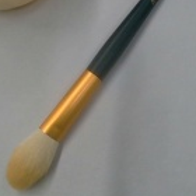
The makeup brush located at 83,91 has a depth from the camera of 0.185 meters.
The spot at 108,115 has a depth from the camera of 0.188 meters.
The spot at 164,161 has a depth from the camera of 0.173 meters.
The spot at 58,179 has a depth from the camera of 0.185 meters.
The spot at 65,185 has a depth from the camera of 0.183 meters.
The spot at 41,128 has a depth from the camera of 0.183 meters.
